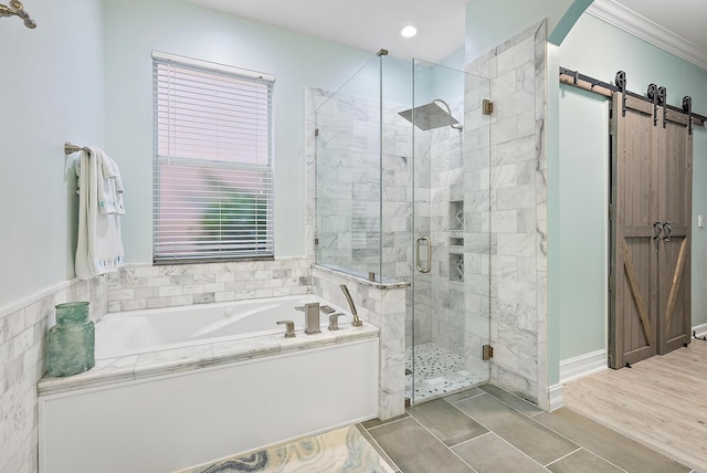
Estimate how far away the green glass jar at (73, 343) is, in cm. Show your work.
Endpoints: (70, 302), (69, 376)
True size ≈ 31.6 cm
Size in the image = √((70 - 69)² + (376 - 302)²) = 74 px
Focal length ≈ 340 px
Depth = focal length · true size / size in the image = 340 · 31.6 / 74 = 145.2 cm
